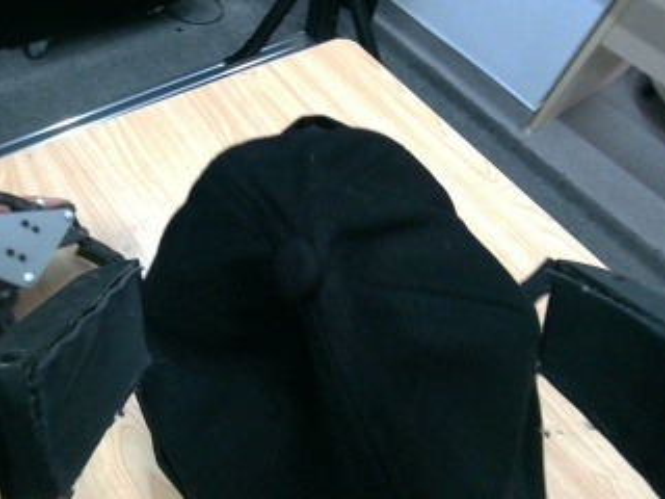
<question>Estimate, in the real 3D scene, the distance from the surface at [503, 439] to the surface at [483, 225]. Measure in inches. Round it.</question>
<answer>about 15 inches</answer>
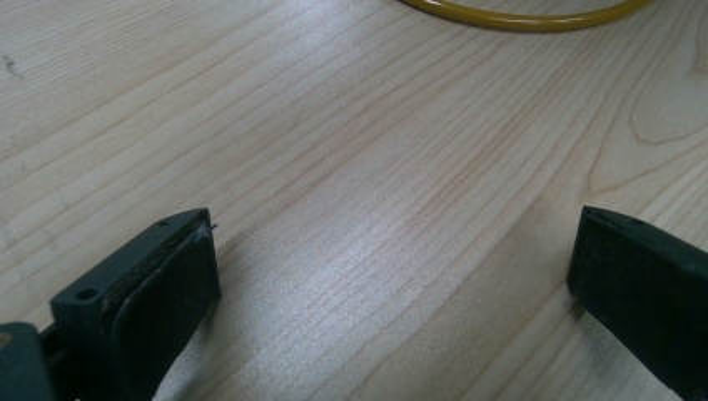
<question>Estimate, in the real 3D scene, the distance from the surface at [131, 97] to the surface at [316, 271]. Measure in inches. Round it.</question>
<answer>about 4 inches</answer>
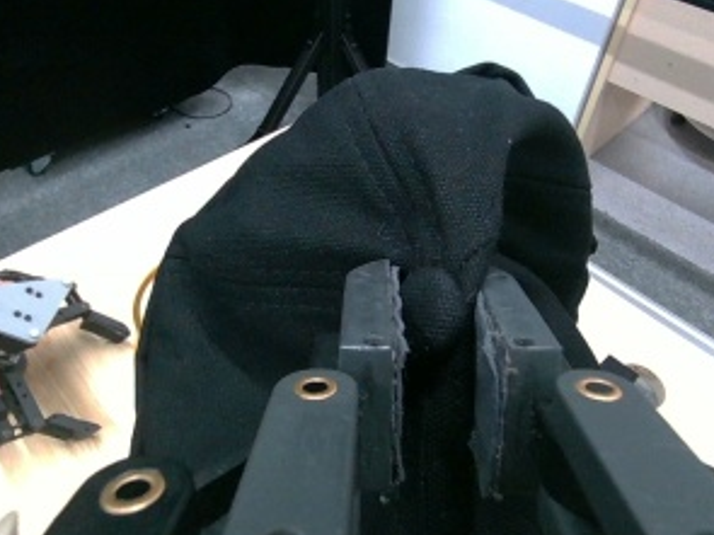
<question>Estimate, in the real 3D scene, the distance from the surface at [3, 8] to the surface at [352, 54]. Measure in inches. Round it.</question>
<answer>about 34 inches</answer>
